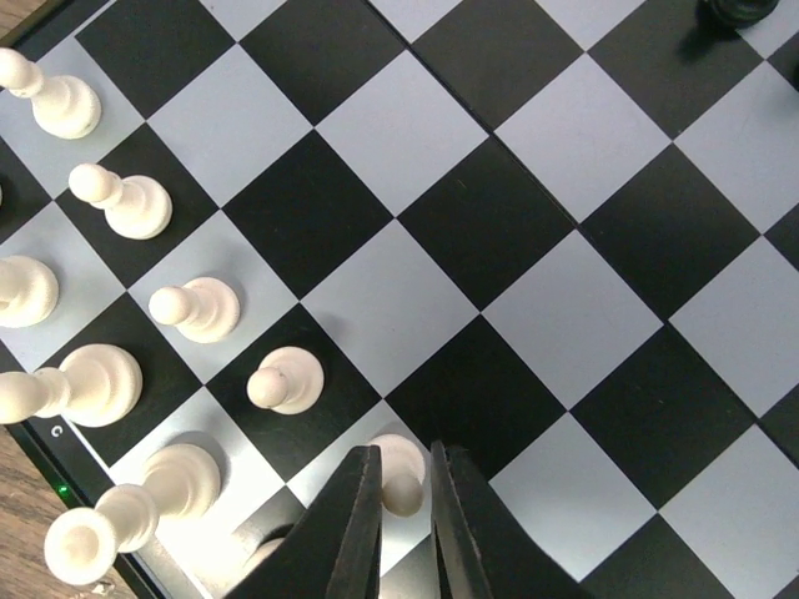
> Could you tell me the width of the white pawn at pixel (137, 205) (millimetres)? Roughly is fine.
13
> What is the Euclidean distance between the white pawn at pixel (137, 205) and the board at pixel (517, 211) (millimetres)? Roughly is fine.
91
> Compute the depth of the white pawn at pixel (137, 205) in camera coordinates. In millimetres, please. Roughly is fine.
115
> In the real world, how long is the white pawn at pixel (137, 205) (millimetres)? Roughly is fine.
23
